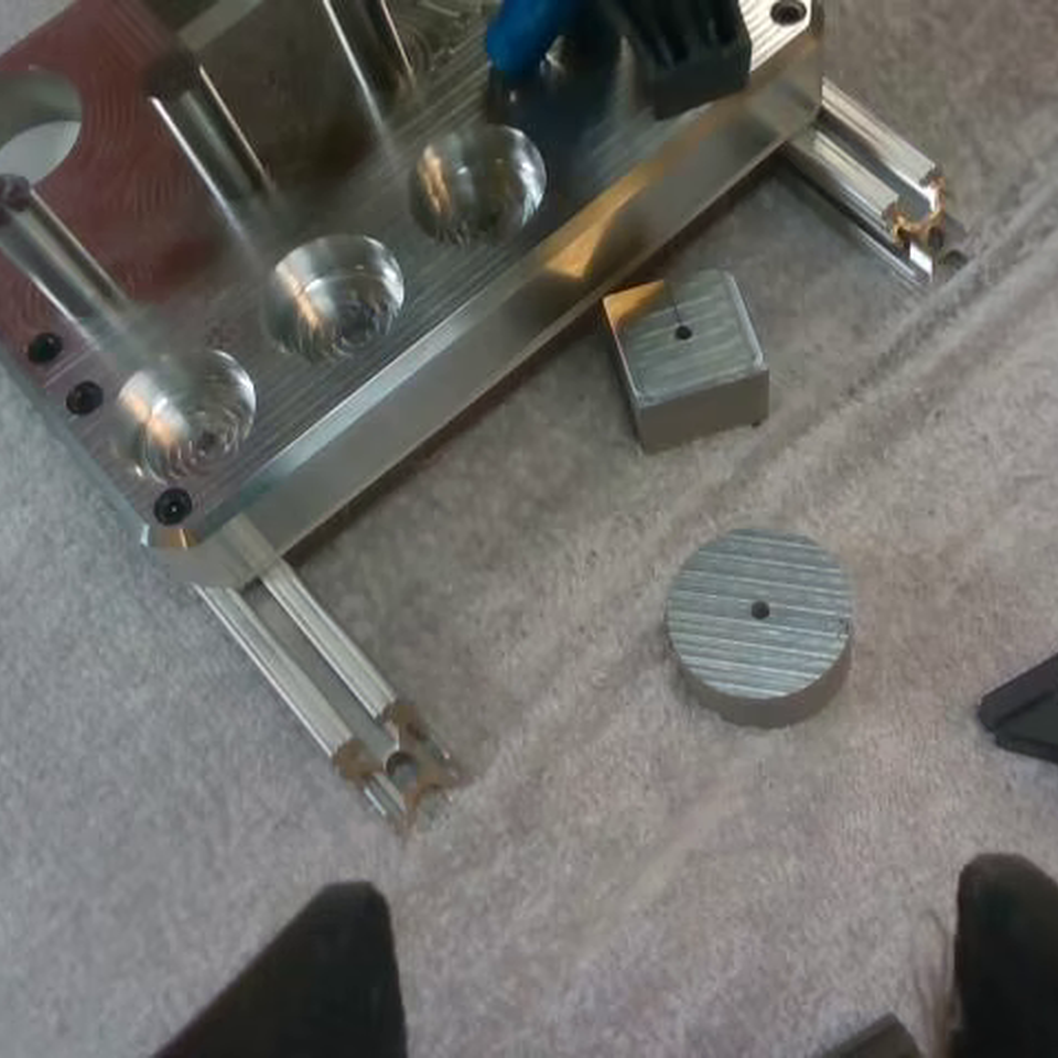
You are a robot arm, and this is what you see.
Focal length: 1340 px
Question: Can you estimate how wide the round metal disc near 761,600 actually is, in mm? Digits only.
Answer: 48

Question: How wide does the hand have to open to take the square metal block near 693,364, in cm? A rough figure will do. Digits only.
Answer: 4

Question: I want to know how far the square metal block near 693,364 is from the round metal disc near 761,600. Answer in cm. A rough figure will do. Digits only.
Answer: 7

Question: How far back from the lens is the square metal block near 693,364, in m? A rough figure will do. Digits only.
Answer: 0.39

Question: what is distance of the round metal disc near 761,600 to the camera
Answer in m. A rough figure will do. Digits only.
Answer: 0.36

